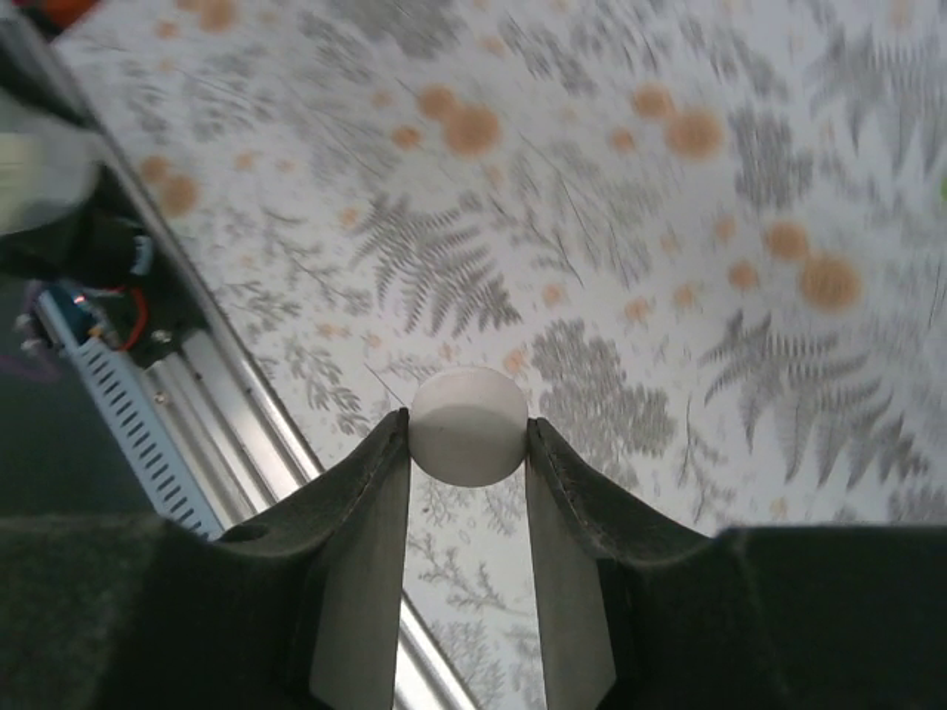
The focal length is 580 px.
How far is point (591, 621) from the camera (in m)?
0.07
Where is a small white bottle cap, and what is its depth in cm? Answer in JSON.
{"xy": [468, 410], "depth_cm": 13.4}
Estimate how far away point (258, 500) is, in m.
0.45
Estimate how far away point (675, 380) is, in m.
0.41
